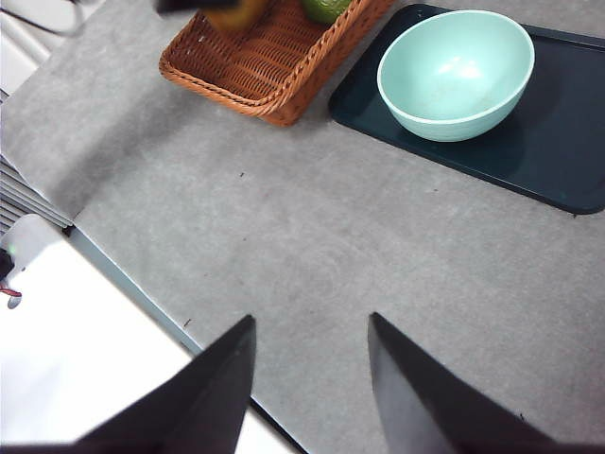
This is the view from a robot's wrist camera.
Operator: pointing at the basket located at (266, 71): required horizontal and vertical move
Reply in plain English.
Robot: Go 2.0 in left and 2.4 in up.
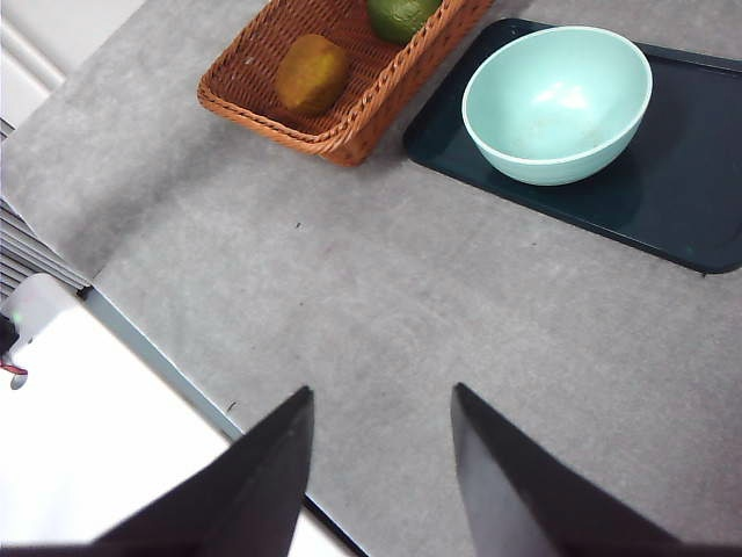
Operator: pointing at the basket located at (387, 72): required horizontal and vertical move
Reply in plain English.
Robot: Go 0.2 in right and 2.9 in up.
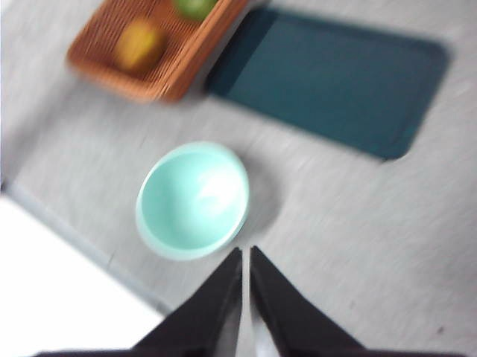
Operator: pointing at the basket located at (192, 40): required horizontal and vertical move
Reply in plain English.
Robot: Go 2.5 in left and 3.1 in up.
